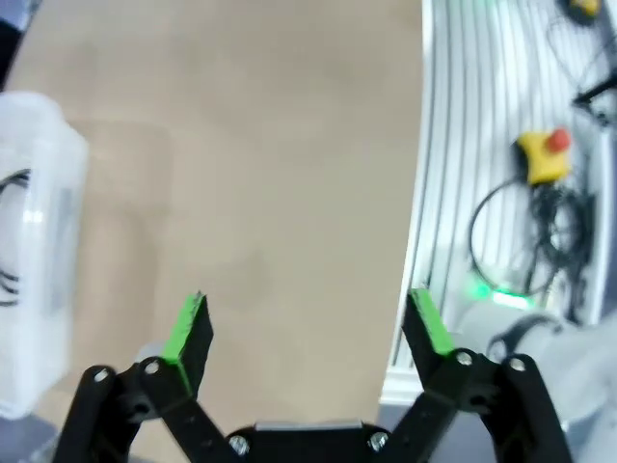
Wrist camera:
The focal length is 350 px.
Say which is more distant from the camera: the point at (152, 55) or the point at (562, 78).
Answer:
The point at (562, 78) sits farther back.
Estimate how far the point at (562, 78) lies from the point at (465, 140) in the physical scene. (Unit: centimeters)
Answer:
Straight line: 32.6 centimetres.
So how far is the point at (152, 55) from the point at (295, 31) (centimeters)?
Answer:
About 17.6 centimetres.
If I'm looking through this camera, how far away is the point at (126, 349) (centimeters)?
Answer:
I'd say 34.7 centimetres.
whether the point at (172, 355) is farther from the viewer than the point at (295, 31)
Return a boolean.
Answer:
false
How far do you reckon the point at (126, 349) is from the point at (525, 21) (centimeters)?
Answer:
approx 91.1 centimetres
